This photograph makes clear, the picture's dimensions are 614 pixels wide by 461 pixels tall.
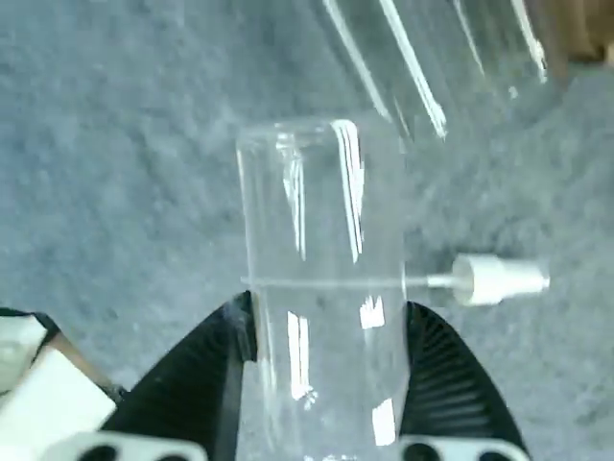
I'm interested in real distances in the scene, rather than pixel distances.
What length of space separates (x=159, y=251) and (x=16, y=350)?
0.077m

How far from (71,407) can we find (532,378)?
0.243 m

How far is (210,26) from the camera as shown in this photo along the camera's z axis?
0.557ft

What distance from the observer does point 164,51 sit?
0.561 ft

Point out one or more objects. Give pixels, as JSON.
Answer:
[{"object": "clear bottle", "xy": [320, 289]}]

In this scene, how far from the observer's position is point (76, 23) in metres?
0.164

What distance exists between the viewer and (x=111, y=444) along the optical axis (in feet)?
0.235

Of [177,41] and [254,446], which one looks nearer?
[177,41]

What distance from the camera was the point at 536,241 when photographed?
219mm

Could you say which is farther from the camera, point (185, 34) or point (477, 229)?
point (477, 229)

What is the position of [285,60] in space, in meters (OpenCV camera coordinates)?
(-0.013, -0.069, 0.177)

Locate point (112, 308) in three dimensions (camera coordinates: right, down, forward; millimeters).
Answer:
(-96, 36, 204)

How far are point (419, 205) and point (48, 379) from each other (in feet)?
0.620

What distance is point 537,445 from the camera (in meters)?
0.268

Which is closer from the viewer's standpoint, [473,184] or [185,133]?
[185,133]

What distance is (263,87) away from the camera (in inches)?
7.07

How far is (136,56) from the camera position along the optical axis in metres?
0.170

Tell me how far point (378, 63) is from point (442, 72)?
2.8 centimetres
